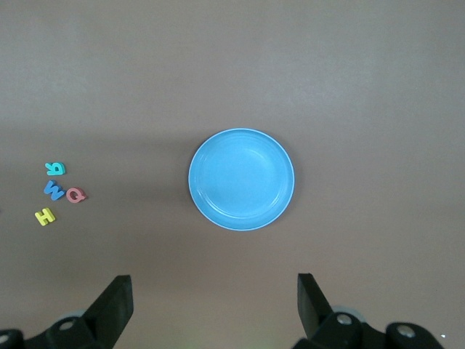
Input: Sideways move to line up with the blue plate at (242, 179), please. Use cm. Use signs: + is right.
Output: 3.0
Input: How much do I need to move up or down, in my own frame, to center the gripper on the blue plate at (242, 179)? Use cm. Positive means up.
Output: 0.9
Input: How far forward along the approach axis does the blue plate at (242, 179) sit relative to the gripper's fingertips? Use cm.
Output: 38.3
